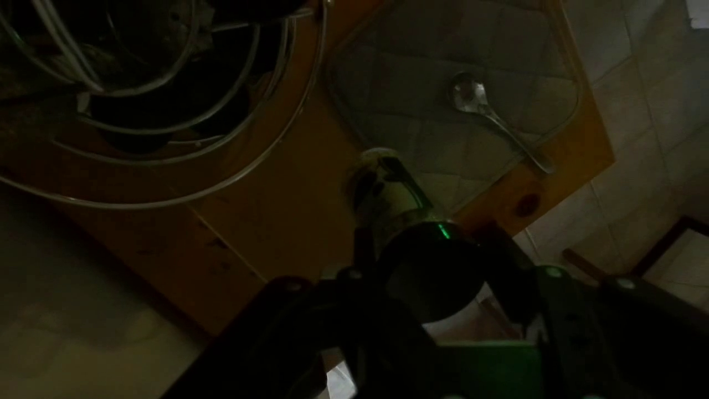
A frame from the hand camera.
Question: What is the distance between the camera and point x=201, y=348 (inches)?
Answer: 17.4 in

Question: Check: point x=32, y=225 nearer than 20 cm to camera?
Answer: no

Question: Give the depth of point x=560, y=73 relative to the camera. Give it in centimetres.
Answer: 39.6 cm

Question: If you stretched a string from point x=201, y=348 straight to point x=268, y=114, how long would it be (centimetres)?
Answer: 26.6 cm

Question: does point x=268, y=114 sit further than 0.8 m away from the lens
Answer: no

